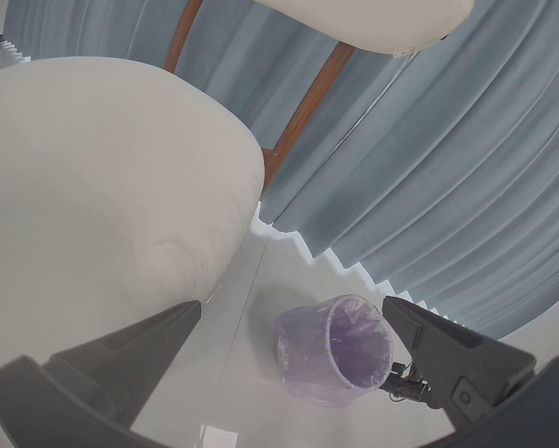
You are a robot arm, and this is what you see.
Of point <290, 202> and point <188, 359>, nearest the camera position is point <188, 359>.
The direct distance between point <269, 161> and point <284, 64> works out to 29.6 centimeters.
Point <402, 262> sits 76.2 centimeters from the camera.
